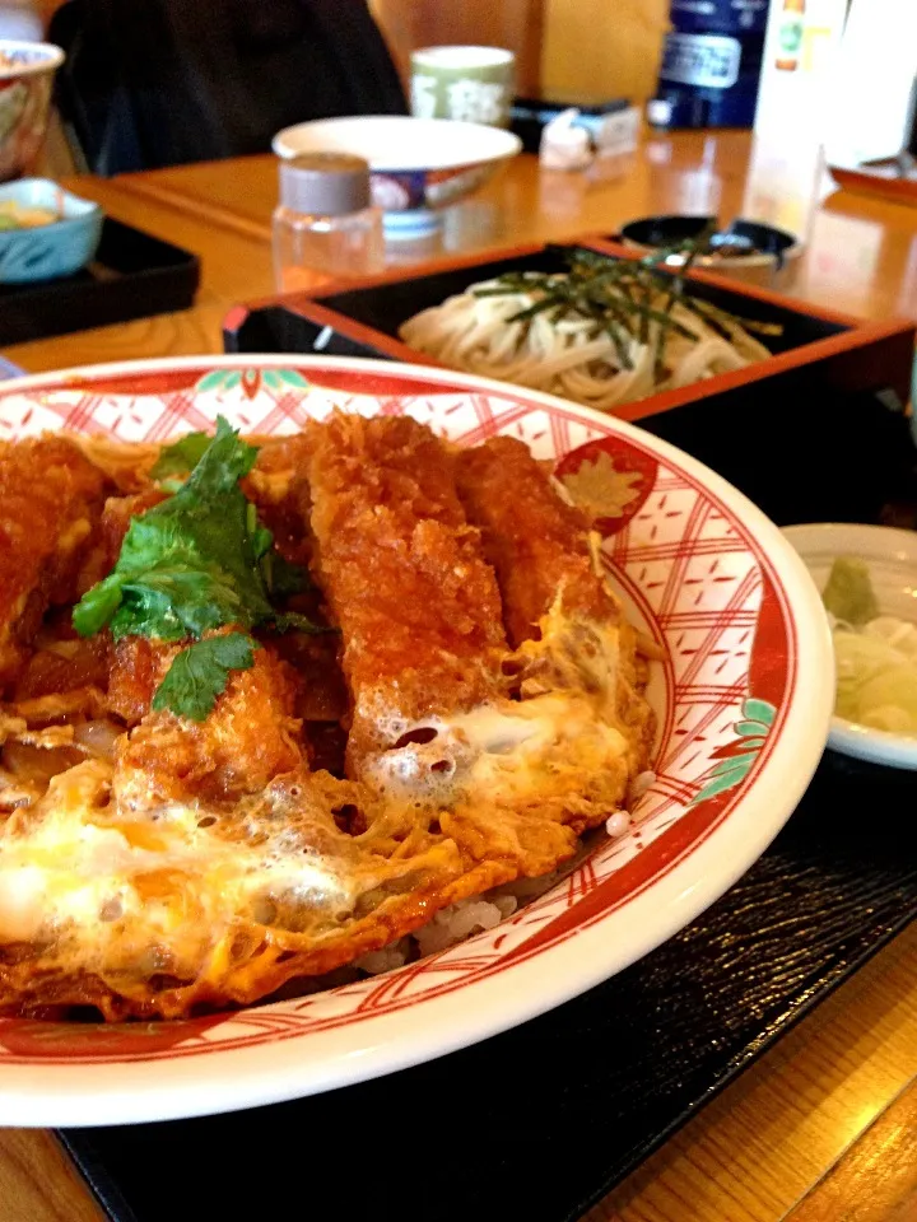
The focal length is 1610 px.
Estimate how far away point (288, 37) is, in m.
1.305
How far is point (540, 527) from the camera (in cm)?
52.8
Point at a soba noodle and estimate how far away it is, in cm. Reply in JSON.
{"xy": [575, 348], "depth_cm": 73.6}
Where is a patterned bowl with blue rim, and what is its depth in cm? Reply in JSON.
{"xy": [408, 158], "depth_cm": 101.9}
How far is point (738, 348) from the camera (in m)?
0.728
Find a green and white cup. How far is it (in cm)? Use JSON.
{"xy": [464, 84], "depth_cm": 110.9}
